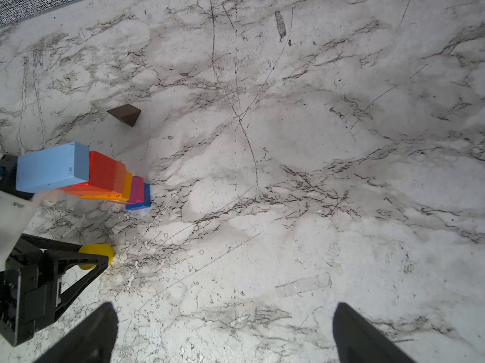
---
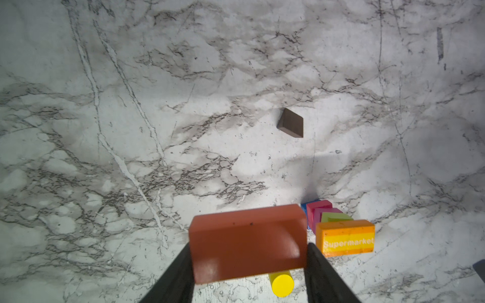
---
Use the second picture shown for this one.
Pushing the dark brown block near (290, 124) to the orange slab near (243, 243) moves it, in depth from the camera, closer
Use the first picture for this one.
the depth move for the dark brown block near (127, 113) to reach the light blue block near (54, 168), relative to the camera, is closer
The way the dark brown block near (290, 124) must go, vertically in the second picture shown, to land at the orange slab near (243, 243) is down.
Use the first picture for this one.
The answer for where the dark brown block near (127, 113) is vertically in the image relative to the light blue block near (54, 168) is up.
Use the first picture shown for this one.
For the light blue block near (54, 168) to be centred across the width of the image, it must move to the right.
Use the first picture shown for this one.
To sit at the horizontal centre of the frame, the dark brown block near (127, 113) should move right.
